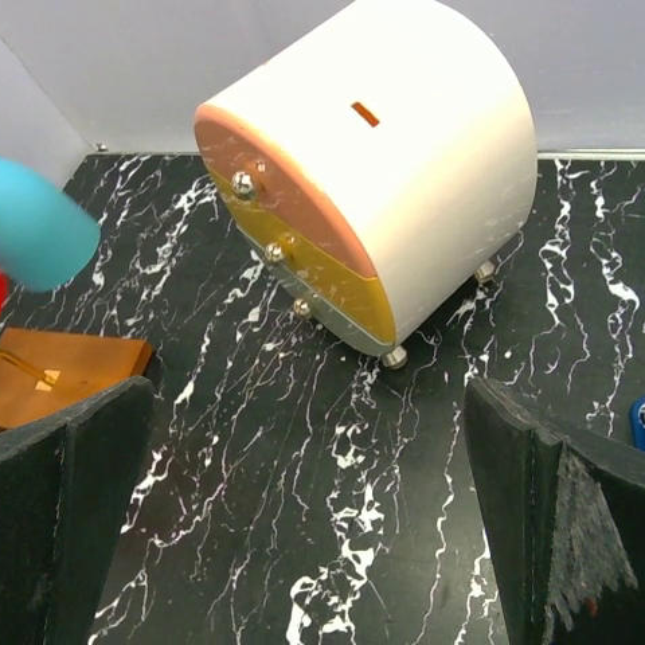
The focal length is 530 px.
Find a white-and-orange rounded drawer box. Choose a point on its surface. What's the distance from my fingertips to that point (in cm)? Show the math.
Where the fingertips would meet: at (306, 387), depth ≈ 14.9 cm
White-and-orange rounded drawer box: at (371, 157), depth ≈ 32.4 cm
Ahead = object depth − fingertip depth = 32.4 − 14.9 = 17.5 cm
Right of the fingertips ≈ 3.0 cm
Down from the fingertips ≈ -12.1 cm
Straight-line distance = √(ahead² + right² + down²) = √(17.5² + 3.0² + (-12.1)²) = 21.5 cm
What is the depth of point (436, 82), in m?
0.34
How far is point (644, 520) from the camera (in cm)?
6.7
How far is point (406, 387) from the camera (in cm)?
48.7
